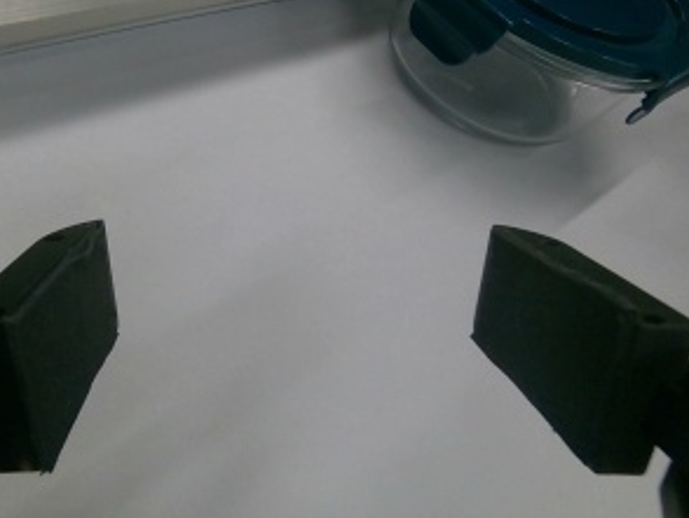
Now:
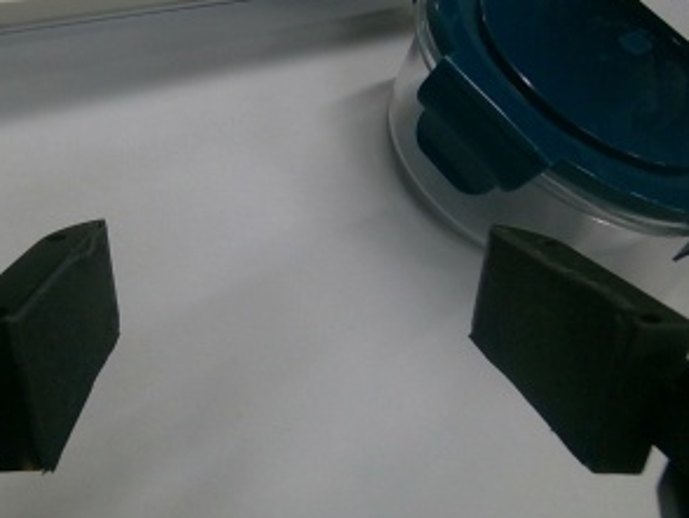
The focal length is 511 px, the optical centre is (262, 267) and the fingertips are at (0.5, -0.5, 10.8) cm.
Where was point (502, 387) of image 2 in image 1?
[507, 387]
